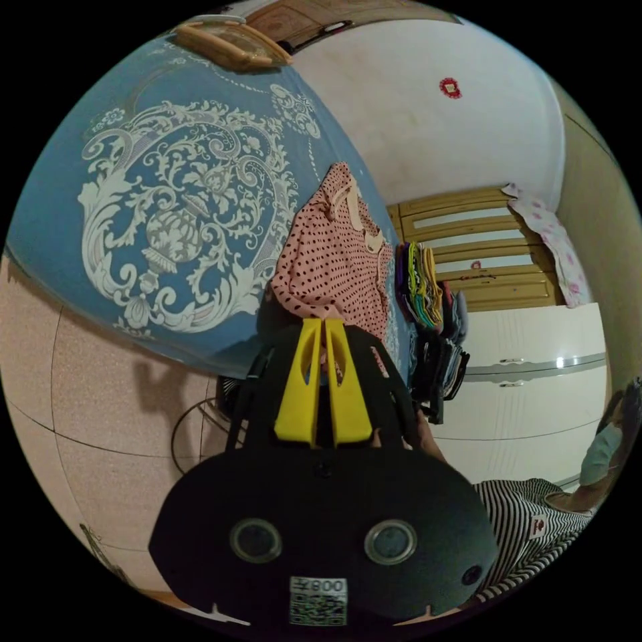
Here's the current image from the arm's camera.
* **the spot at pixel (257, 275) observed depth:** 29 centimeters
